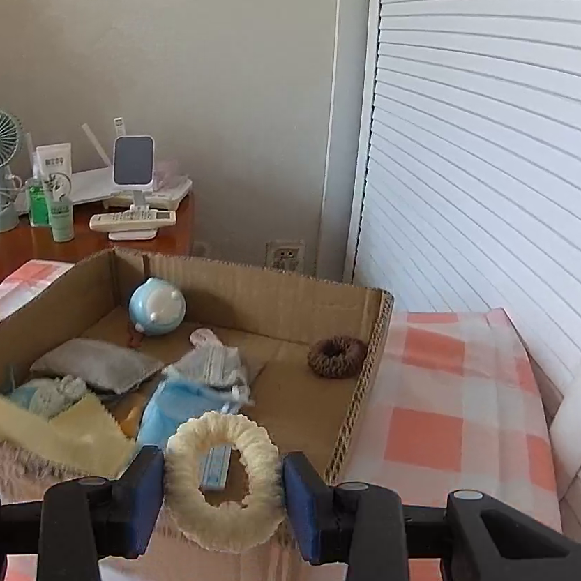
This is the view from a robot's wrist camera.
If the camera wanted to lean toward the grey pouch, which way would it lean, left or right?
left
From the camera's view, to catch the cream fluffy scrunchie located at [222, 508] before it topples sideways into the brown scrunchie located at [337, 356], put the support on its right or left side?
right
In a swap of the blue-white ball and the brown scrunchie located at [337, 356], is the blue-white ball's trip across the image toward the left or right?
right
In a photo editor, should I drag the cream fluffy scrunchie located at [222, 508] left or right to bring it horizontally closer to the grey pouch?
left
If you counted objects on each side of the photo's vertical midline, which side's count, left or right, would leave out the blue-white ball?
right
